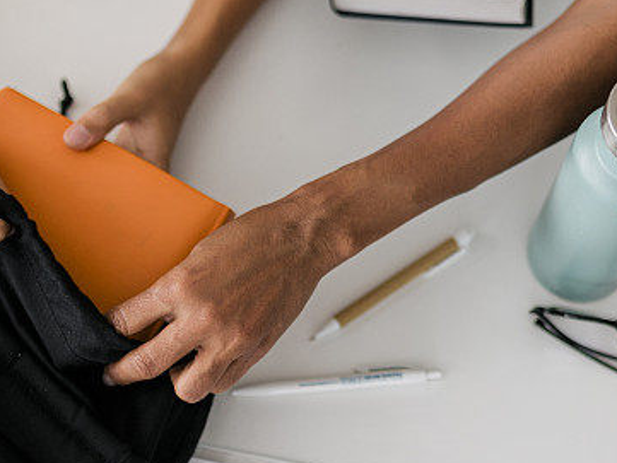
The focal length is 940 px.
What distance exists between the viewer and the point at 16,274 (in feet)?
2.14

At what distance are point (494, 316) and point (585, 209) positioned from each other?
150 mm

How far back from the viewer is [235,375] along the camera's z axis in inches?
27.4

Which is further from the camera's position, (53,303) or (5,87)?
(5,87)

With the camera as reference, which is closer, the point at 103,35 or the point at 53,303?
the point at 53,303

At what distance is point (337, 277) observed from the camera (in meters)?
0.79

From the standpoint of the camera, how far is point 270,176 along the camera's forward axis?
2.72 ft

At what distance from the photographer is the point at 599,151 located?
615mm

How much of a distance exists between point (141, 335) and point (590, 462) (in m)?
0.36

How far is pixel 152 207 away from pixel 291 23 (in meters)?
0.28

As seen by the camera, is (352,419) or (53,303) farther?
(352,419)

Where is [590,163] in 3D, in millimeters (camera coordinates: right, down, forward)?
(190, -46, 629)

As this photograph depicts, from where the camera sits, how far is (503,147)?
74 centimetres

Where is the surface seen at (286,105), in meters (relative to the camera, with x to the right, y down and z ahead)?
(-0.02, -0.12, 0.85)

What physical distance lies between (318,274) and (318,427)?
0.13 m

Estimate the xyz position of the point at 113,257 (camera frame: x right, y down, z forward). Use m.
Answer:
(-0.14, 0.02, 0.68)

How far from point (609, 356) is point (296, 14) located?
0.42 meters

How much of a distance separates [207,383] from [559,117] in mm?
344

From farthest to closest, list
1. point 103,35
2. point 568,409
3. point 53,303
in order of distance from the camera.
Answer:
point 103,35, point 568,409, point 53,303

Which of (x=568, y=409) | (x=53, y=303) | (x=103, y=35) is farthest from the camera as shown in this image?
(x=103, y=35)

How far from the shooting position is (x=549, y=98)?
73 cm

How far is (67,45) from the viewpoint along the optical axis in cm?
88

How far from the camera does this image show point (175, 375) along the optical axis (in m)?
0.67
